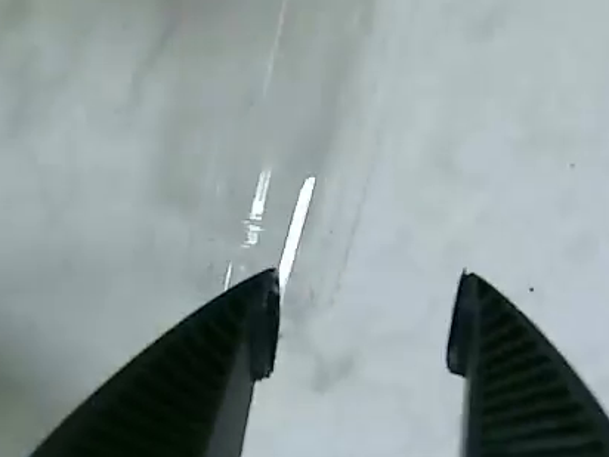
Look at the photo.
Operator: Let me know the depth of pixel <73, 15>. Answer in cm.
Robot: 20.0
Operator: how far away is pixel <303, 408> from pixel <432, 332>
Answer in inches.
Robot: 2.1
